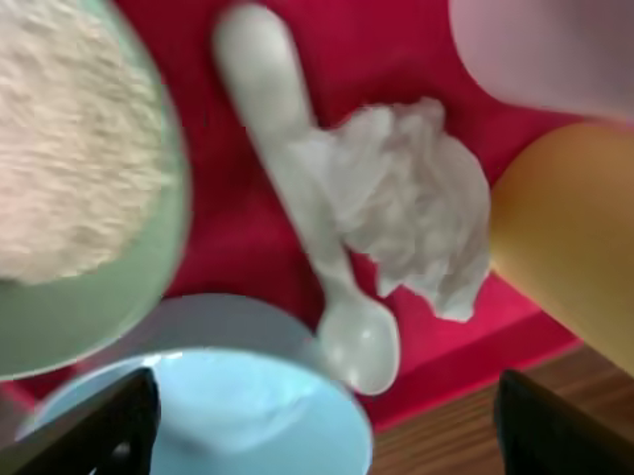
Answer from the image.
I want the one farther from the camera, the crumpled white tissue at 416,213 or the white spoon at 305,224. the white spoon
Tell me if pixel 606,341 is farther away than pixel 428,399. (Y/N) N
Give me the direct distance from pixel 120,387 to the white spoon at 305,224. ~3.3 inches
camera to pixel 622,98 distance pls ~3.4 inches
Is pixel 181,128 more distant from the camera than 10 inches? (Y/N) N
